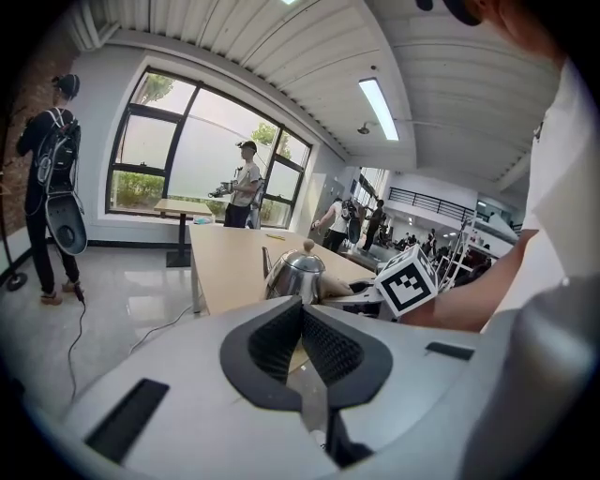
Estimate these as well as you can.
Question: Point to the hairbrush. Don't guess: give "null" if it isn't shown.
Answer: null

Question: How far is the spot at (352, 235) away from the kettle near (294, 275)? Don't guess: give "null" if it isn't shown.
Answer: around 2.10m

